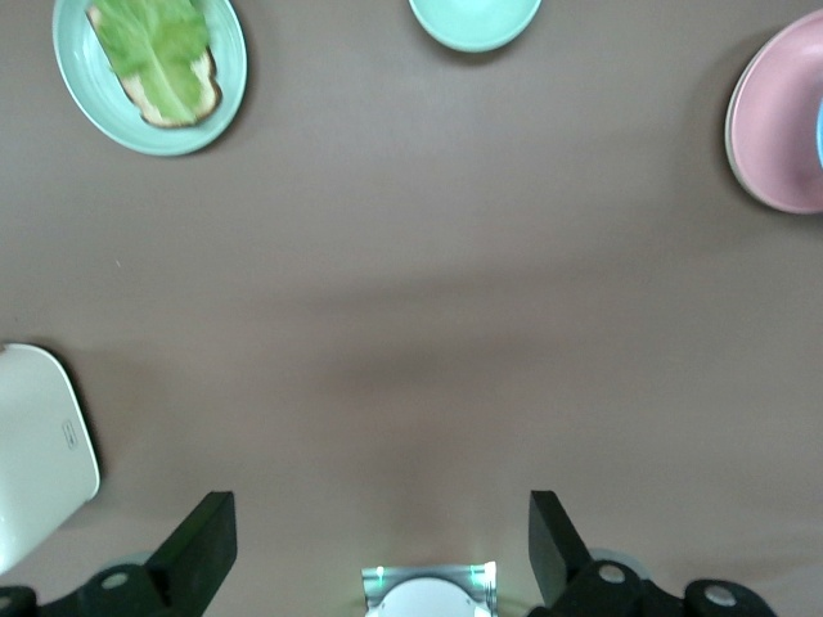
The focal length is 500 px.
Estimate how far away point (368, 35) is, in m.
0.525
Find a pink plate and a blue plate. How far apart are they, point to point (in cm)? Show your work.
Pink plate: pixel (778, 93), depth ≈ 51.9 cm
Blue plate: pixel (464, 25), depth ≈ 50.3 cm
Gap in the image plane ≈ 33.7 cm
Depth gap = 51.9 - 50.3 = 1.6 cm
Total distance = √(gap in the image plane² + depth gap²) = √(33.7² + 1.6²) = 33.7 cm
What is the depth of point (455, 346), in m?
0.619
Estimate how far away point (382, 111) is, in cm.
54.5
